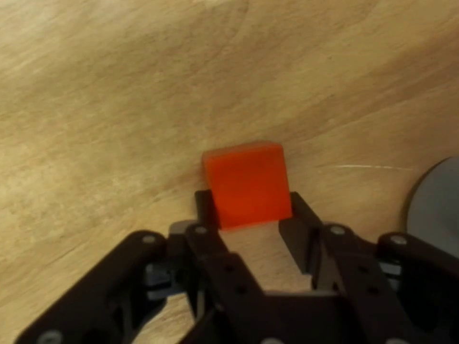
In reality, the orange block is 3 centimeters wide.
